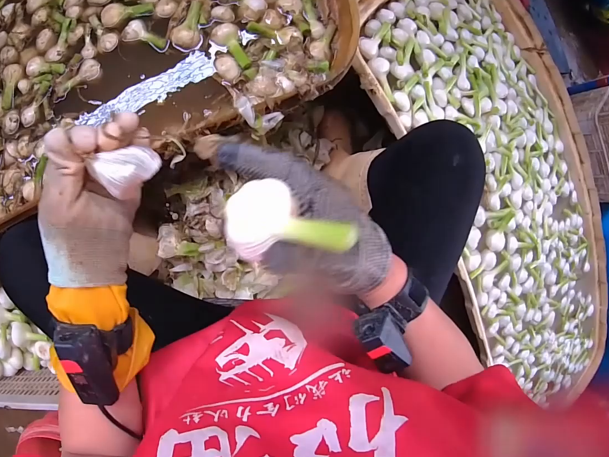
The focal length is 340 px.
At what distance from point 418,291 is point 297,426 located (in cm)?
15.3

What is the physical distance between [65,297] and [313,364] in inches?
7.93

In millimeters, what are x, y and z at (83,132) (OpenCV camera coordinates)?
(-156, -69, 202)

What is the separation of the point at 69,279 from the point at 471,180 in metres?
0.457

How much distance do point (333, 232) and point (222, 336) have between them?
0.180 metres

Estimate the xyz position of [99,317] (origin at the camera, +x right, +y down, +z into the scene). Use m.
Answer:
(-0.156, 0.072, 0.225)

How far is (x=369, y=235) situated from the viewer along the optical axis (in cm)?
25.8

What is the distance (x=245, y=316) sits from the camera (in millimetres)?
328

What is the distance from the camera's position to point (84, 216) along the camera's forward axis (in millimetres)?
212

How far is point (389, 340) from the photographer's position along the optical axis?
26.2 centimetres

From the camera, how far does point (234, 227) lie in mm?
211

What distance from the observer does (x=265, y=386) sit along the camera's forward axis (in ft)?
0.822

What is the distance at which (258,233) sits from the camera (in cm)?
21.0

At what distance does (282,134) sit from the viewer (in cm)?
72.7

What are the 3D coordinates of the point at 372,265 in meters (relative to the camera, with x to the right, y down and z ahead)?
(0.052, 0.028, 0.257)

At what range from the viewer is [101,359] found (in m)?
0.204
